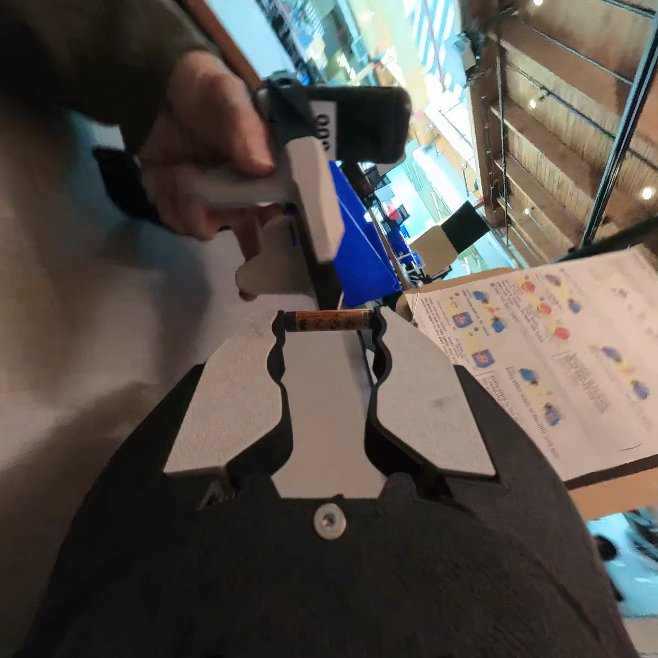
Prompt: Which is nearer to the camera, would you say: point (624, 477) or point (425, 4)?
Response: Looks like point (624, 477).

Prompt: Farther one, point (349, 418) or point (339, 450)?
Response: The more distant is point (349, 418).

Prompt: I'd like the distance from the camera to point (376, 450).
Response: 7.4 cm from the camera.

Prompt: Camera-to-point (401, 248) range?
Response: About 242.4 cm from the camera.

Prompt: Report the depth value at point (318, 225).
Response: Depth: 10.6 cm.

Prompt: Taking depth into account, what's the distance between point (349, 418) and point (425, 4)?
Response: Around 695.1 cm, point to point.

Prompt: Point (339, 450) is how far from point (401, 248)?
Response: Roughly 237.7 cm in a straight line.

